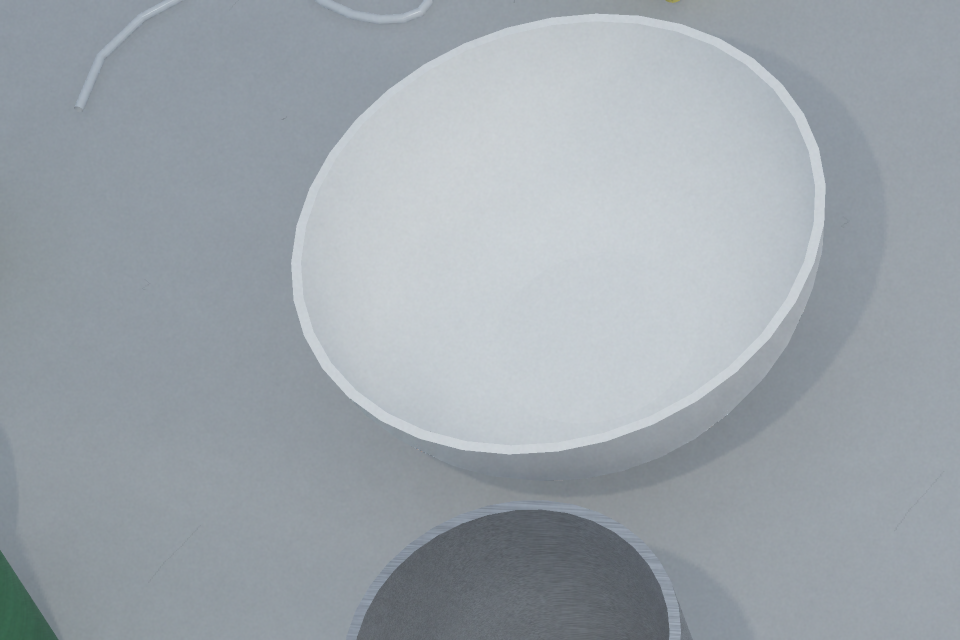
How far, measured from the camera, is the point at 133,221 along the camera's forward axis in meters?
1.151

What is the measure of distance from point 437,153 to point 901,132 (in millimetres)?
143

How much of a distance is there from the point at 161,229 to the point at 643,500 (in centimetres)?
20.1

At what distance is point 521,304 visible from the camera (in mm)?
1089

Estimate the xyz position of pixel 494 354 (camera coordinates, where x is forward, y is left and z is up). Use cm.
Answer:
(108.0, -0.4, -1.0)

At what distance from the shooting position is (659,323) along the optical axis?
1.072 meters

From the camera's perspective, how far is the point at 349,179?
1072mm

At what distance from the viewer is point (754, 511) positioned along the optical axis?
3.379ft

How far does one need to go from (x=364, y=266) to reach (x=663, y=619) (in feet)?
0.554

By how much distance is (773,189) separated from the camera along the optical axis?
1.058 m

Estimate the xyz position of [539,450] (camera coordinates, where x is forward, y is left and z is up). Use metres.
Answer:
(0.986, -0.016, -0.036)

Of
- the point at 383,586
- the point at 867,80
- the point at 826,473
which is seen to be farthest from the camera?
the point at 867,80

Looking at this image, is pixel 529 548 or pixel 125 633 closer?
pixel 529 548

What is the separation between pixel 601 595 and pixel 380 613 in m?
0.067

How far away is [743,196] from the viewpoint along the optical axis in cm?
107.1

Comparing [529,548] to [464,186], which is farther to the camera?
[464,186]

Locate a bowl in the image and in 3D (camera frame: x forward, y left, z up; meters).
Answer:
(562, 245), at (1.097, -0.025, 0.023)

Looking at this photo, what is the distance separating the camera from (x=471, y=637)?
39.19 inches
